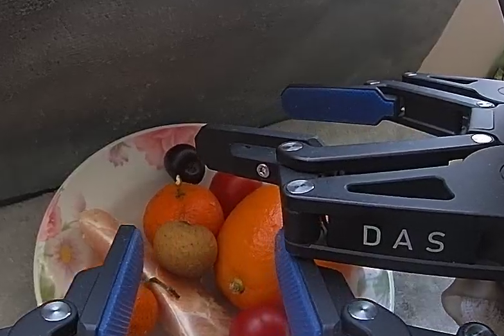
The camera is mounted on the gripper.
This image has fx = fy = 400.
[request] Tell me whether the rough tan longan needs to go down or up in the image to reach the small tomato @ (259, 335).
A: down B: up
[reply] A
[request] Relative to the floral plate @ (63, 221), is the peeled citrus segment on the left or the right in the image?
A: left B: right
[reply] B
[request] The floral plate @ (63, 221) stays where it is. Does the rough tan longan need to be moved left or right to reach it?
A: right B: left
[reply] B
